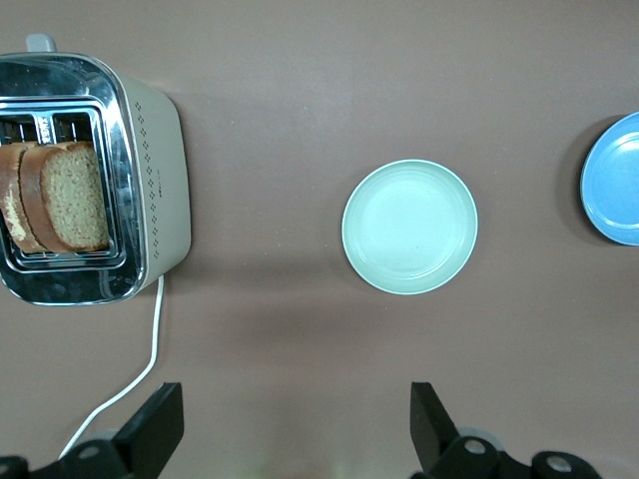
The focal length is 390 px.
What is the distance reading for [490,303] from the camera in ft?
2.004

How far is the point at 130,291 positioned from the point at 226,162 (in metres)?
0.234

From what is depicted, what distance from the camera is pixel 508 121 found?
55.8cm

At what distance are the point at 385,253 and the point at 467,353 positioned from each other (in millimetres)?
219

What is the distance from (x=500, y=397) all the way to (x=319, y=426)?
30.6 cm

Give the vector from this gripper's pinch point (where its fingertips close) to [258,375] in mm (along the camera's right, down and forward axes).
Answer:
(-94, 150, 457)

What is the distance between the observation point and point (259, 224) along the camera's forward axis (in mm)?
576

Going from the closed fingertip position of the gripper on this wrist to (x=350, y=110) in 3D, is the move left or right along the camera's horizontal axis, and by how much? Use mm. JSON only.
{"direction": "right", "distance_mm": 50}

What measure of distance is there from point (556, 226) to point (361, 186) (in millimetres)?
310

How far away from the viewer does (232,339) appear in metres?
0.609

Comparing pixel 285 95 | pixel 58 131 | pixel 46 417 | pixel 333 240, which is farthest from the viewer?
pixel 46 417

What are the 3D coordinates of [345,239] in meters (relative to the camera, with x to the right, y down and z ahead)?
(0.033, -0.007, 0.563)

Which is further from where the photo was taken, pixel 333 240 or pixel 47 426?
pixel 47 426

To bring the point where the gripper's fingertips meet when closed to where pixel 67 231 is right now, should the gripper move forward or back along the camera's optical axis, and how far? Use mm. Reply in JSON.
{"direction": "forward", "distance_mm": 197}

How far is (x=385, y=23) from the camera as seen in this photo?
20.79 inches

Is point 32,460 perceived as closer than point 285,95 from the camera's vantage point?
No

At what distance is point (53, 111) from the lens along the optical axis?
366mm

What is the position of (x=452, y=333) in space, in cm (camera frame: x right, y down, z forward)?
(20.8, 14.4, 61.9)

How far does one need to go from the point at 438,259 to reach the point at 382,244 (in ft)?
0.294

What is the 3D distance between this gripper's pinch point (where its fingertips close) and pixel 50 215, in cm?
30.8

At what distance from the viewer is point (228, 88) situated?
1.766 ft

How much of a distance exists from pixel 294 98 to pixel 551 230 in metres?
0.436

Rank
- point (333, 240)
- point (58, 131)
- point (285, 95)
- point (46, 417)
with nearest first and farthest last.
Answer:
point (58, 131)
point (285, 95)
point (333, 240)
point (46, 417)

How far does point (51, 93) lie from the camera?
36.1 centimetres

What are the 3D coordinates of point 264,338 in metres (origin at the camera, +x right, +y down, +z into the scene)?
(-0.093, 0.150, 0.610)

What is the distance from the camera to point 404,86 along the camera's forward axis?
0.545m
